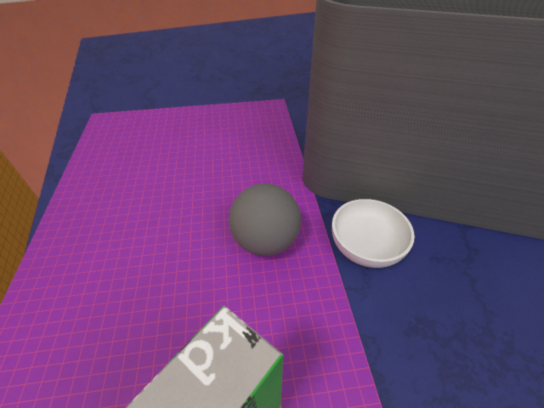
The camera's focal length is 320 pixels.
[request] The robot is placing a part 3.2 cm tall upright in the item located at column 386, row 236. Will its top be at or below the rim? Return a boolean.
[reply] False
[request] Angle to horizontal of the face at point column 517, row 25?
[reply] About 90°.
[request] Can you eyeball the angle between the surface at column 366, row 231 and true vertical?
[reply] About 90°.
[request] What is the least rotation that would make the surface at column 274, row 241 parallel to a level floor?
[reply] About 78°.
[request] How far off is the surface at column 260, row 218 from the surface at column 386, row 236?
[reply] About 12.9 cm.
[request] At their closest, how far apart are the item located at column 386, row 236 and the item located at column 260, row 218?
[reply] About 3.0 cm.
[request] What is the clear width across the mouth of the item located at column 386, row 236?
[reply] About 6.7 cm.
